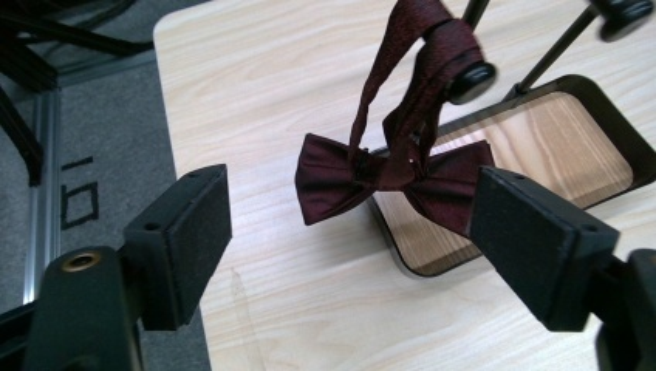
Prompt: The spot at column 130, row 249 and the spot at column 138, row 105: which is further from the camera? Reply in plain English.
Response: Ranking the spot at column 130, row 249 and the spot at column 138, row 105 by depth, the farther comes out as the spot at column 138, row 105.

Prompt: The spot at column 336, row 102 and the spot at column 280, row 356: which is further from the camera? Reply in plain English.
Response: Ranking the spot at column 336, row 102 and the spot at column 280, row 356 by depth, the farther comes out as the spot at column 336, row 102.

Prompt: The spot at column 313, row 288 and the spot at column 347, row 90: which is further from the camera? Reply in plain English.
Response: Ranking the spot at column 313, row 288 and the spot at column 347, row 90 by depth, the farther comes out as the spot at column 347, row 90.

